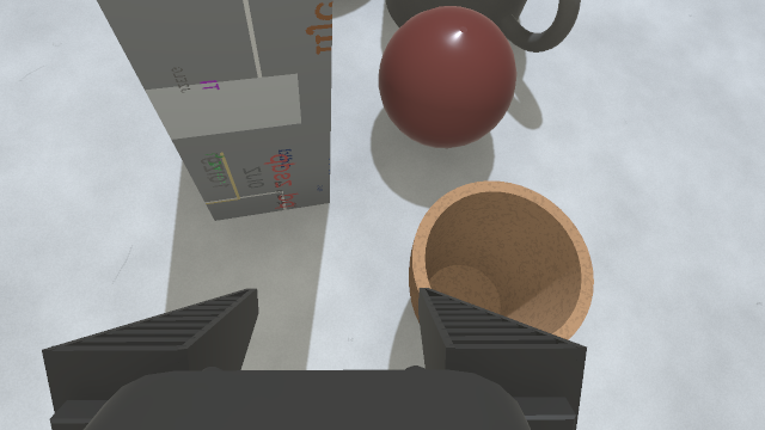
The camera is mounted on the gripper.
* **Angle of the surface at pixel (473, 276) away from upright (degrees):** 89°
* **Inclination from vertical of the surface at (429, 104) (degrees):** 27°
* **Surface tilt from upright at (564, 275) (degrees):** 6°
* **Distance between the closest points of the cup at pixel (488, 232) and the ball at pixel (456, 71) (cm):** 4.0 cm
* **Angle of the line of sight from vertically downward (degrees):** 24°
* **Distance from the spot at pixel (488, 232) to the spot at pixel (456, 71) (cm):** 7.0 cm
